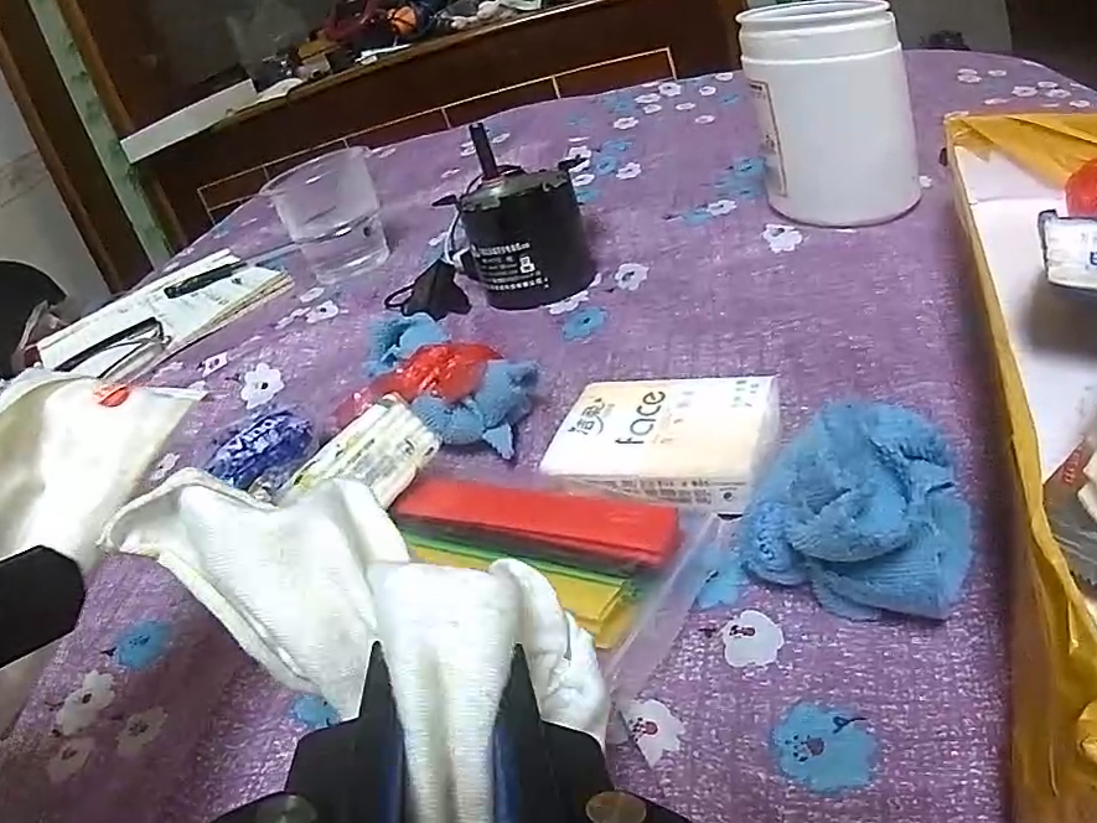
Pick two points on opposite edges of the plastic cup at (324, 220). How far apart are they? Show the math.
Physical size ~ 6.2 cm
Edges: (289, 234), (378, 200)
Apparent size = sqrt((378 - 289)**2 + (234 - 200)**2) = 95 px
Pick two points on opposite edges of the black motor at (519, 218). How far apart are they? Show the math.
Physical size ~ 6.0 cm
Edges: (457, 214), (584, 223)
Apparent size = sqrt((584 - 457)**2 + (223 - 214)**2) = 127 px
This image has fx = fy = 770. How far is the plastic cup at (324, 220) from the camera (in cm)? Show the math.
Distance = focal length * physical size / apparent size = 770 * 6.2 / 95 = 50.3 cm
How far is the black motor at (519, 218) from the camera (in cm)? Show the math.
Distance = focal length * physical size / apparent size = 770 * 6.0 / 127 = 36.4 cm
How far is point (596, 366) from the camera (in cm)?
29.2
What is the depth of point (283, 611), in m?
0.128
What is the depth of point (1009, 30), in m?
2.946
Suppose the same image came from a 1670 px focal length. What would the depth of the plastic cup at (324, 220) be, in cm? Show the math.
Distance = focal length * physical size / apparent size = 1670 * 6.2 / 95 = 109.0 cm
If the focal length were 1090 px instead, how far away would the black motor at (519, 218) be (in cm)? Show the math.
Distance = focal length * physical size / apparent size = 1090 * 6.0 / 127 = 51.5 cm
